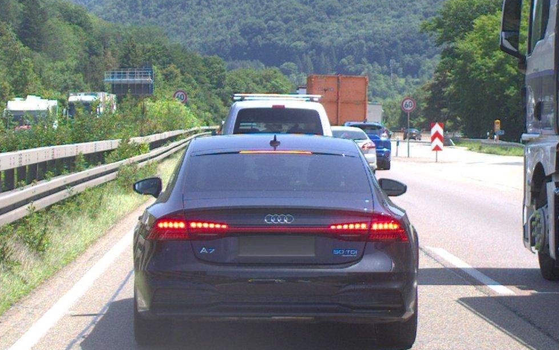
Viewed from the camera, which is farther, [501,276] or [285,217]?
[501,276]

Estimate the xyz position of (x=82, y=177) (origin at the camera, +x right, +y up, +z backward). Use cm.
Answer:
(-296, -5, -2935)

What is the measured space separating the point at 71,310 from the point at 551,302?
13.4 ft

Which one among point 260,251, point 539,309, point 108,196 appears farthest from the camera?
point 108,196

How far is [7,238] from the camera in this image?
19435 millimetres

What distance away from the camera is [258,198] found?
472 inches

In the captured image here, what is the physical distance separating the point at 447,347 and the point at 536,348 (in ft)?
2.00

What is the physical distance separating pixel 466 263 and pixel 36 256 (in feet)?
17.1

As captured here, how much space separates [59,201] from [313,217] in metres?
12.7

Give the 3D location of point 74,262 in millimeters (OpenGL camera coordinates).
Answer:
(-2069, -873, -19710)

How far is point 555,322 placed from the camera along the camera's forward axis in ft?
49.7

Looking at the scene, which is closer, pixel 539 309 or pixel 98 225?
pixel 539 309

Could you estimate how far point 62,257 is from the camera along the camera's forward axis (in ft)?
64.5

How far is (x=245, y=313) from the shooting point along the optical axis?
1171 centimetres

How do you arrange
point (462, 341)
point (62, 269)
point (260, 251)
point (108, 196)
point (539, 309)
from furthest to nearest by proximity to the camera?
point (108, 196)
point (62, 269)
point (539, 309)
point (462, 341)
point (260, 251)

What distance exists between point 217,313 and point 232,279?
23cm

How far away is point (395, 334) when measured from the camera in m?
11.9

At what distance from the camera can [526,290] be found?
1809cm

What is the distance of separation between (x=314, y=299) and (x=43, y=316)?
165 inches

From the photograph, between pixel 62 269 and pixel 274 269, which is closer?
pixel 274 269

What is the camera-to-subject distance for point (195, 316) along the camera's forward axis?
11747 millimetres

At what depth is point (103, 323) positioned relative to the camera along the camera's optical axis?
14.8 metres

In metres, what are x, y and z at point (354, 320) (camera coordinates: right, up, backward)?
(0.45, -0.86, -11.71)
